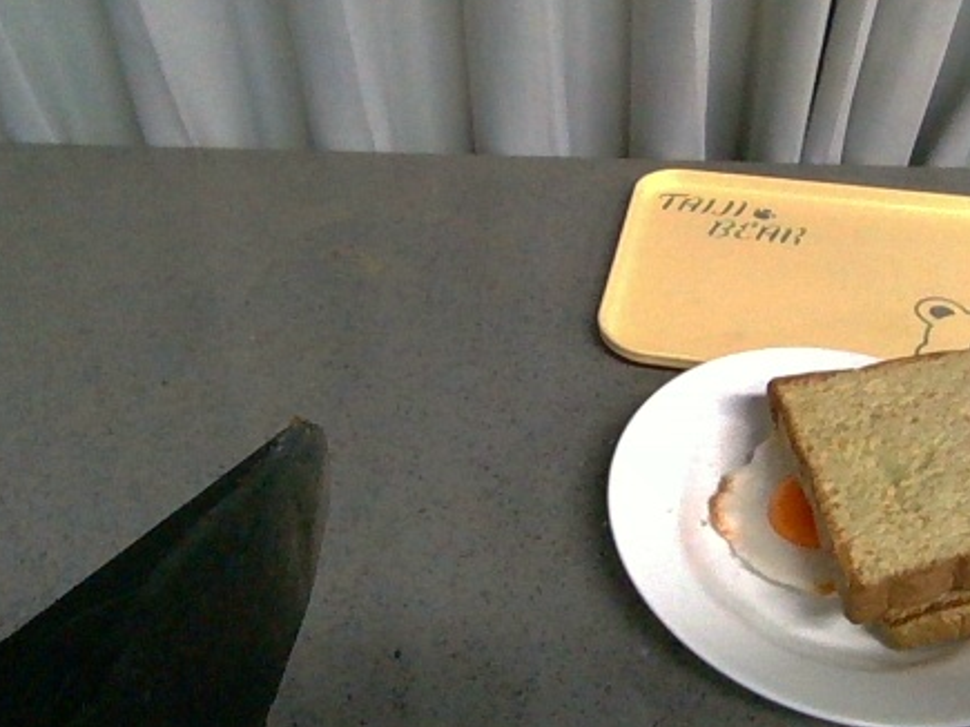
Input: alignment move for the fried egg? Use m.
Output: Right: 0.069 m and down: 0.216 m
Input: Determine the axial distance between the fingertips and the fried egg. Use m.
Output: 0.206 m
